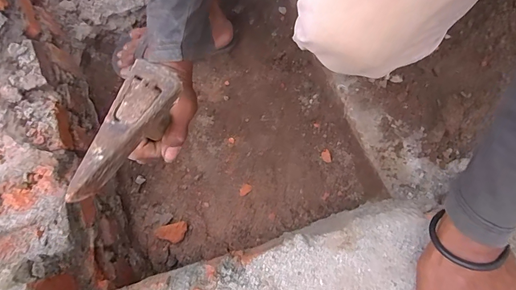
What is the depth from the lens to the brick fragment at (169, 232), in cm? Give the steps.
Edge pixels: (154, 235), (188, 226)
Real size across the line of sight ≈ 5.9 cm
Size in the image = √((188 - 154)² + (235 - 226)²) = 35 px
Focal length ≈ 340 px
Depth = focal length · real size / size in the image = 340 · 5.9 / 35 = 57.3 cm
